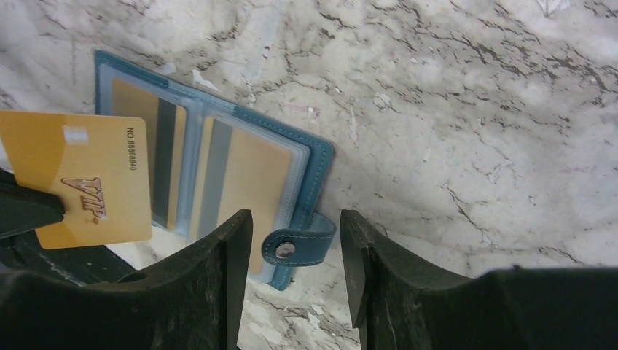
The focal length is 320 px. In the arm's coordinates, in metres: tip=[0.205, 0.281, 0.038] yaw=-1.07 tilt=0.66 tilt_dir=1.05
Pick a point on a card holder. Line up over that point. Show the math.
Card holder: pixel (305, 160)
Where the gripper would land: (312, 200)
Gap right in the image: about -0.001 m
Gap up in the image: about 0.022 m
Image right, in the arm's axes = (cos(yaw), sin(yaw)) = (cos(-1.07), sin(-1.07)) = (0.480, -0.877)
Image up, in the arm's axes = (-sin(yaw), cos(yaw)) = (0.877, 0.480)
Move = gap right * image right + gap up * image up = -0.001 * (0.480, -0.877) + 0.022 * (0.877, 0.480) = (0.019, 0.011) m
Goal = tip + move = (0.205, 0.281) + (0.019, 0.011) = (0.224, 0.292) m
Distance to move = sqrt(0.019^2 + 0.011^2) = 0.022 m
Lined up to begin with (within 0.02 m)? 0.022 >= 0.02, so no
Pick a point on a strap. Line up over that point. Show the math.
Strap: pixel (303, 244)
Where the gripper would land: (312, 200)
Gap right in the image: about 0.004 m
Gap up in the image: about -0.014 m
Image right, in the arm's axes = (cos(yaw), sin(yaw)) = (cos(-1.07), sin(-1.07)) = (0.480, -0.877)
Image up, in the arm's axes = (-sin(yaw), cos(yaw)) = (0.877, 0.480)
Move = gap right * image right + gap up * image up = 0.004 * (0.480, -0.877) + (-0.014) * (0.877, 0.480) = (-0.010, -0.010) m
Goal = tip + move = (0.205, 0.281) + (-0.010, -0.010) = (0.195, 0.271) m
Distance to move = sqrt((-0.010)^2 + (-0.010)^2) = 0.014 m
Lined up to begin with (within 0.02 m)? 0.014 < 0.02, so yes
